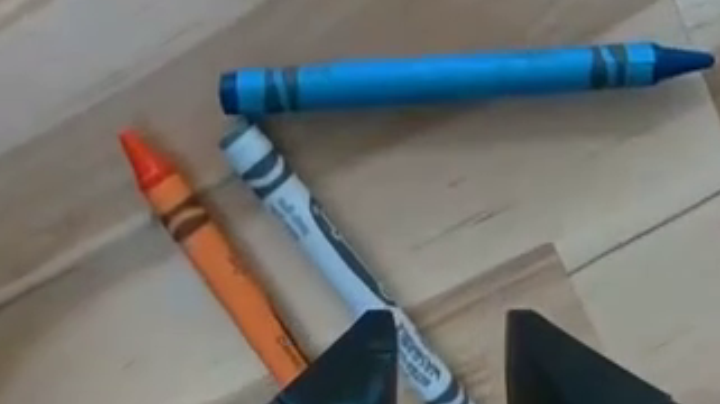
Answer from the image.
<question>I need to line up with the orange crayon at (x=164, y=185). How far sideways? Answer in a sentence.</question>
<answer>The sideways correction needed to align the end effector with the orange crayon at (x=164, y=185) is 5.5 centimeters left.</answer>
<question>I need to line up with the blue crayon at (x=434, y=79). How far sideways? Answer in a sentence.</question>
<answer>The sideways correction needed to align the end effector with the blue crayon at (x=434, y=79) is 0.2 centimeters left.</answer>
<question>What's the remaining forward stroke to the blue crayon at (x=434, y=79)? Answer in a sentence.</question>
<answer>Along where the gripper points, the separation between its tips and the blue crayon at (x=434, y=79) is 4.0 centimeters.</answer>
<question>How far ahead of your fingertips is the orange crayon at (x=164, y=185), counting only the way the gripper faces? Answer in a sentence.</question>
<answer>Along the tool axis, the orange crayon at (x=164, y=185) sits beyond the tool tip by 4.2 centimeters.</answer>
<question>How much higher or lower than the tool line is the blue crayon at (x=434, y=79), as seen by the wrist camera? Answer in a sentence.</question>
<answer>Looking through the wrist camera, the vertical separation between the gripper's forward line and the blue crayon at (x=434, y=79) is 3.4 centimeters up.</answer>
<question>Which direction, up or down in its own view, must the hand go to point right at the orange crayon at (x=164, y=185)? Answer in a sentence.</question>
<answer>In this camera frame, the fingers aim at the orange crayon at (x=164, y=185) once they move up.</answer>
